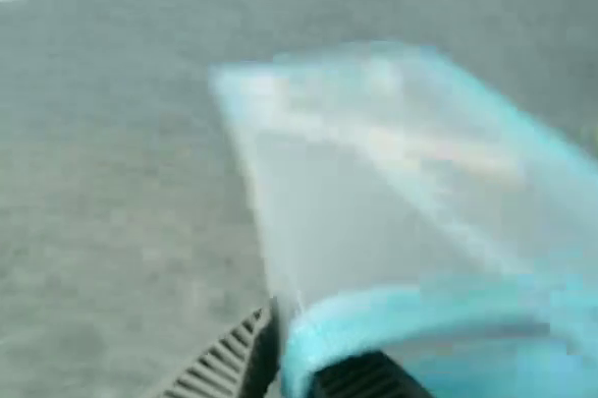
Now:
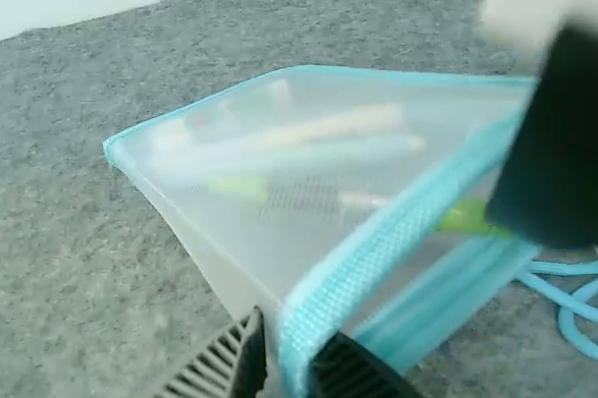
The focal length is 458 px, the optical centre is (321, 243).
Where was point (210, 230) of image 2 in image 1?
[271, 216]
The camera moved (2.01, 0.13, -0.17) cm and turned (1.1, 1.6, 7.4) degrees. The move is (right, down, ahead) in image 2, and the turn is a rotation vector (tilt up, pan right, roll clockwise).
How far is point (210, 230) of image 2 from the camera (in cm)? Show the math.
Same point in image 1: (271, 216)
Lens distortion: small
Corrected for the turn = (271, 216) rotated by (-1.1, -1.6, -7.4) degrees = (256, 232)
Shift in x = 256 - 210 = 46 px
Pixels from centre = 256 - 321 = -65 px
Depth = (focal length × move right - pixels from centre × move ahead) / shift = (458 × 2.01 - (-65) × (-0.17)) / 46 = (920.58 - 11.05) / 46 = 909.53 / 46 = 19.8 cm
